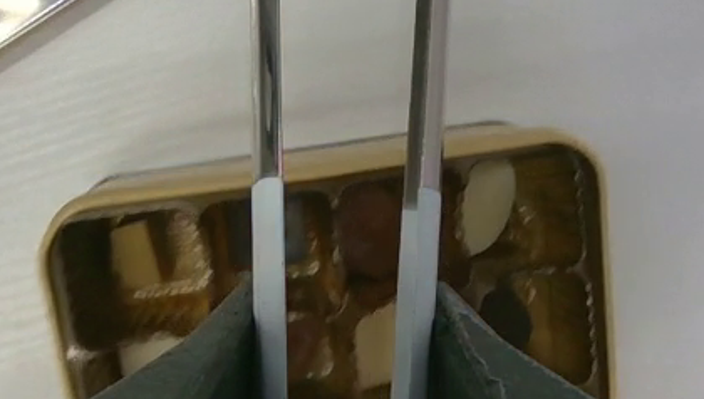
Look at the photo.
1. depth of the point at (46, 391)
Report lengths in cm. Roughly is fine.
28
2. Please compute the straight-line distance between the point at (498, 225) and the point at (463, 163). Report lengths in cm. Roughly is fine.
3
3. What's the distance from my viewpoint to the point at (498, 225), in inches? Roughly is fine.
10
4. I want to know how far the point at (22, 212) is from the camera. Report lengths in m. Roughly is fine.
0.27
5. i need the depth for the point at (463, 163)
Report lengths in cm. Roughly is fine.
23
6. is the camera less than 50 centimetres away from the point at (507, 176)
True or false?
True
